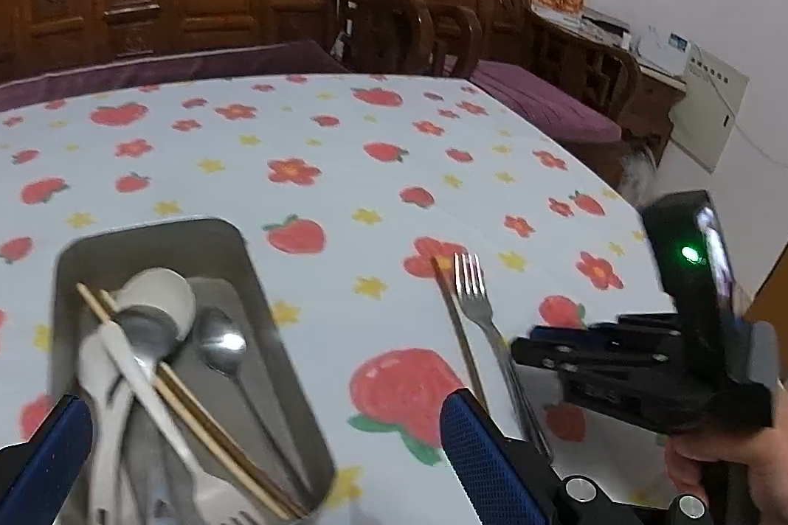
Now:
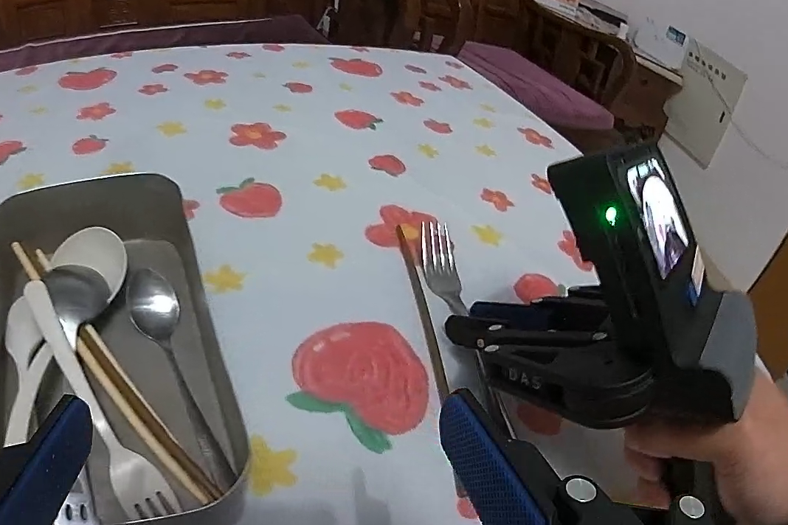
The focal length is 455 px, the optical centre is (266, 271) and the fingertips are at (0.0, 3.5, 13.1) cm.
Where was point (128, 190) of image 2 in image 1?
[188, 233]
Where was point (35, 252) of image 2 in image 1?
[100, 292]
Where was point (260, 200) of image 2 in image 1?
[305, 237]
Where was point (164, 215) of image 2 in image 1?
[224, 256]
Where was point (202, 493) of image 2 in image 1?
[285, 513]
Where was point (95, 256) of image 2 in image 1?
[161, 296]
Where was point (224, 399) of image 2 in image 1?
[298, 427]
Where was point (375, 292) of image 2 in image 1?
[416, 320]
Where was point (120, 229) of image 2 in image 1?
[182, 270]
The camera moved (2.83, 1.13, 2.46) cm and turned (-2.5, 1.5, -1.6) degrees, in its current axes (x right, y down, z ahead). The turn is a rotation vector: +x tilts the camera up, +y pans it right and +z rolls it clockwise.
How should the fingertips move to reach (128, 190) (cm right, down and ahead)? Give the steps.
In image 1: (188, 233)
Lens distortion: too large to triangulate
Depth ≈ 28.0 cm
Right of the camera ≈ -8.9 cm
Down from the camera ≈ -5.2 cm
From the fingertips = (right, down, depth) - fingertips = (-8.9, -5.2, 28.0) - (0.0, 3.5, 13.1) = (-8.9, -8.7, 14.9) cm
Would the fingertips close on that exact spot? no
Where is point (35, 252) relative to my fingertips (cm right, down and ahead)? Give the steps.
In image 1: (100, 292)
Lens distortion: too large to triangulate
Depth ≈ 26.2 cm
Right of the camera ≈ -14.7 cm
Down from the camera ≈ -1.2 cm
From the fingertips = (right, down, depth) - fingertips = (-14.7, -1.2, 26.2) - (0.0, 3.5, 13.1) = (-14.7, -4.7, 13.1) cm
Would the fingertips close on that exact spot? no
